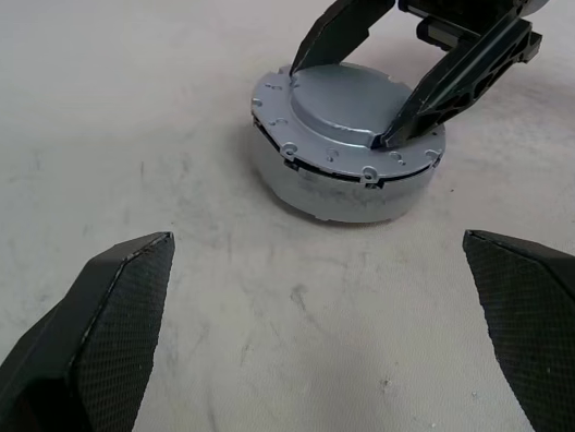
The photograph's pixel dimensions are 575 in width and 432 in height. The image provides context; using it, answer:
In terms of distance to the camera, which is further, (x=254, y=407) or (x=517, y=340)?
(x=254, y=407)

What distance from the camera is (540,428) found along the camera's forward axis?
7.6cm

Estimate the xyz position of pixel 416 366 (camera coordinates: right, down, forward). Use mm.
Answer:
(52, 60, 174)

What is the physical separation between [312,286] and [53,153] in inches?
5.96

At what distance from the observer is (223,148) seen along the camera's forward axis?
23.6 cm

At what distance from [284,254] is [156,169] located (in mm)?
84

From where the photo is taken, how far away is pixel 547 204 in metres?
0.236

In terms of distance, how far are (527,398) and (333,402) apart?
91 mm

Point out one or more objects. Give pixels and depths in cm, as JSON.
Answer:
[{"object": "motor housing", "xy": [342, 189], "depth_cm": 18.3}]

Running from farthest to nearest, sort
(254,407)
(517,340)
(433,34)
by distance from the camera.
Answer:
(433,34)
(254,407)
(517,340)

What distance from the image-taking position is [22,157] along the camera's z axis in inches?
8.37

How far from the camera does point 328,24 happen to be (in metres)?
0.209

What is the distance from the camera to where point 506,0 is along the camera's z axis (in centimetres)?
17.3

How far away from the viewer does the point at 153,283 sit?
0.282 ft

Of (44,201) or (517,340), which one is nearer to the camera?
(517,340)

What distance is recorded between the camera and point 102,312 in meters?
0.064

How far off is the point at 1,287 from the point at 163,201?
78mm

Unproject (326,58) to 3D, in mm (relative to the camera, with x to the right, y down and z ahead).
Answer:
(20, -82, 220)
